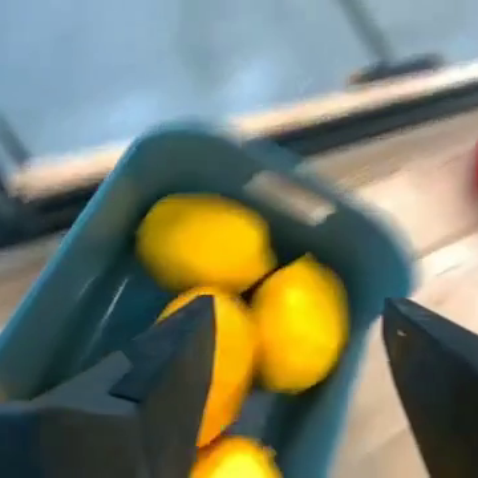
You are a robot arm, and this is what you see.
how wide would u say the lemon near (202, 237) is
About 6.7 cm.
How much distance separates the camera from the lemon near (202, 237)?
I'd say 20.9 cm.
